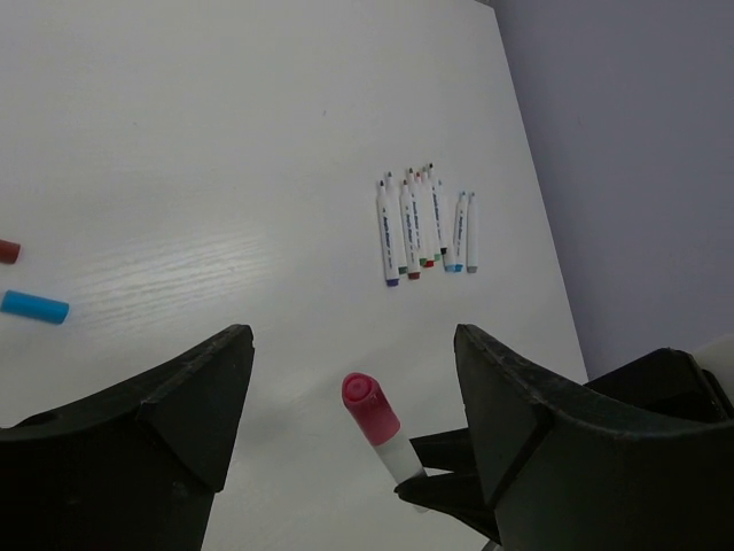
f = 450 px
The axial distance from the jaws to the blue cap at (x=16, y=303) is 6 cm.
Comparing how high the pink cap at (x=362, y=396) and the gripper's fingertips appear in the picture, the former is lower.
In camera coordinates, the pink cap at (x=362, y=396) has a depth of 14 cm.
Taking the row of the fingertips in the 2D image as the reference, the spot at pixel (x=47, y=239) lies above it.
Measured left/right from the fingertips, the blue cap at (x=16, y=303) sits 19 cm left.
